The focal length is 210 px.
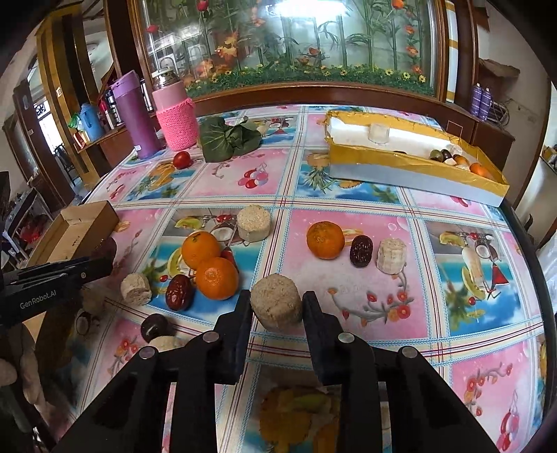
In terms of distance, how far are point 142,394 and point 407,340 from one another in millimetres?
160

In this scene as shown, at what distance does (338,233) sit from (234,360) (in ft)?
0.42

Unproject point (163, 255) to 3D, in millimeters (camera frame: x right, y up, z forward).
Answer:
(-118, -16, 205)

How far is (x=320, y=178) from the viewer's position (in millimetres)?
256

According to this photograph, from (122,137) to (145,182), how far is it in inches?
51.21

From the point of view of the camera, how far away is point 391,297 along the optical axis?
0.15 metres

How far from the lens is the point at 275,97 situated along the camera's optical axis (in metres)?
1.00

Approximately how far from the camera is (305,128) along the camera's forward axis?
1.229 feet

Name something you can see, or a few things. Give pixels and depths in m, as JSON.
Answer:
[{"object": "red date", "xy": [179, 292], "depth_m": 0.155}, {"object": "dark date", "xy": [361, 251], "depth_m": 0.164}, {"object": "pale chunk", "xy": [392, 256], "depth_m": 0.148}, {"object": "yellow-rimmed box", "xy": [400, 164], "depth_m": 0.201}, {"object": "tomato", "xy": [182, 159], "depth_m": 0.317}, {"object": "pink knitted bottle", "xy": [176, 115], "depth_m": 0.333}]

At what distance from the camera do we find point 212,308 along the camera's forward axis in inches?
6.31

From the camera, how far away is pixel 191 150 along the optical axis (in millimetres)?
385

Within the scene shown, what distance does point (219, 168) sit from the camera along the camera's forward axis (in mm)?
308

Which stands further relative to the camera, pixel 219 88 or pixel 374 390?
pixel 219 88

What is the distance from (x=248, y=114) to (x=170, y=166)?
0.748 feet

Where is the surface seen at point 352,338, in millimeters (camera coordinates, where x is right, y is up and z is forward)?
(29, -37, 71)

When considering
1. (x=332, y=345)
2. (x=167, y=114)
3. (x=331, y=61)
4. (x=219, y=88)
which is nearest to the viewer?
(x=332, y=345)

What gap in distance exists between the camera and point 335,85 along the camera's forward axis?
0.88 meters

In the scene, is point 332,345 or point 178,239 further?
point 178,239
